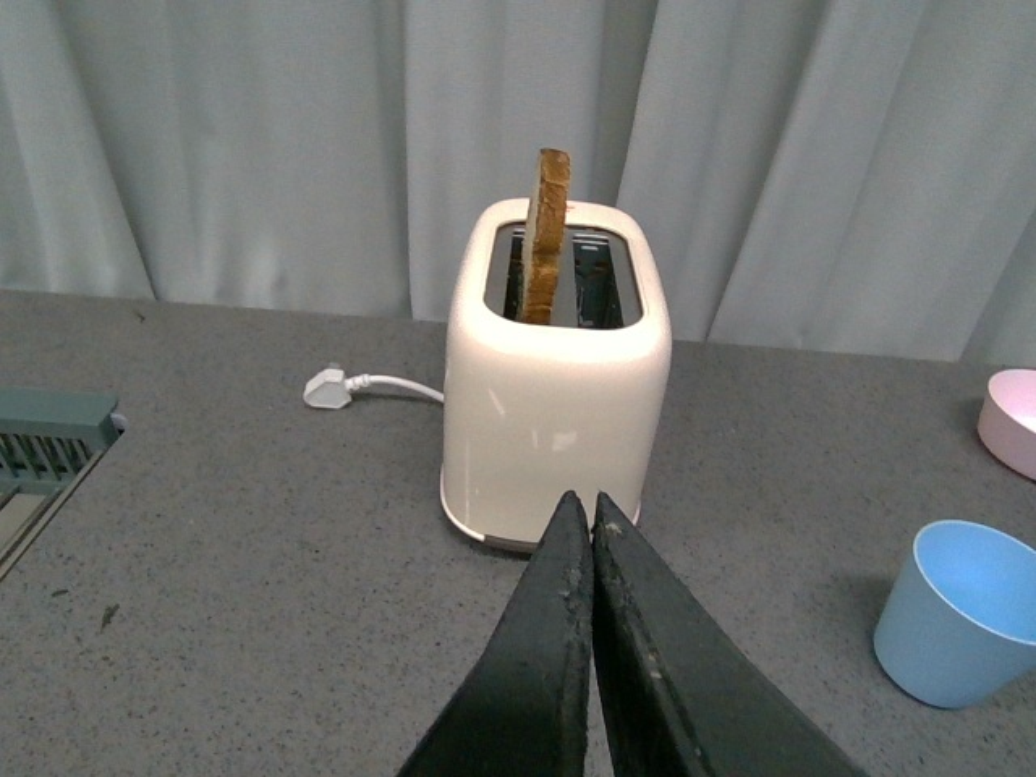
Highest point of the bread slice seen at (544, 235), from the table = 24.0 cm.
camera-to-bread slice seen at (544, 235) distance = 32.3 cm.
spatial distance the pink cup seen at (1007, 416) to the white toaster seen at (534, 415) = 43.1 cm.
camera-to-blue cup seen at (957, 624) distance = 31.6 cm.
